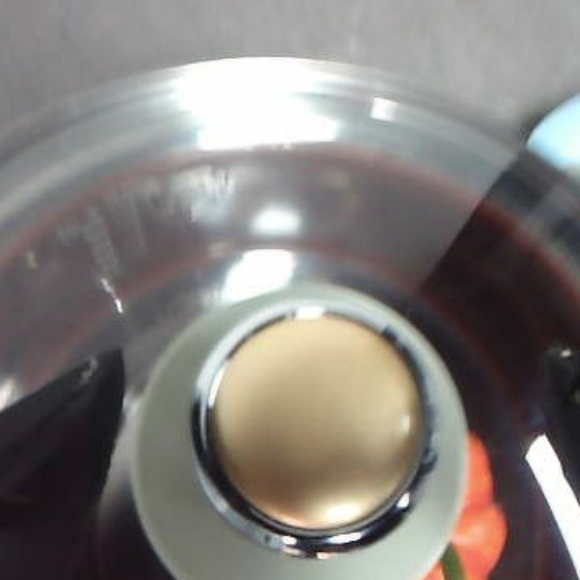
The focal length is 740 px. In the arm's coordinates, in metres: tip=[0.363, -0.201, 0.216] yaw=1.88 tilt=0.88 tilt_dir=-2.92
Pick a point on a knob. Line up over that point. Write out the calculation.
Knob: at (316, 424)
Going straight down, the gripper lands at: (331, 380)
Offset right in the image ≈ -0.003 m
Offset up in the image ≈ -0.009 m
Image right, in the arm's axes = (cos(yaw), sin(yaw)) = (cos(1.88), sin(1.88)) = (-0.304, 0.953)
Image up, in the arm's axes = (-sin(yaw), cos(yaw)) = (-0.953, -0.304)
Move = offset right × image right + offset up × image up = -0.003 × (-0.304, 0.953) + (-0.009) × (-0.953, -0.304) = (0.009, 0.000) m
New position = tip + move = (0.363, -0.201) + (0.009, 0.000) = (0.372, -0.201) m
Length of the move = √(0.009² + 0.000²) = 0.009 m
Lined up to begin with (within 0.02 m)? 0.009 < 0.02, so yes
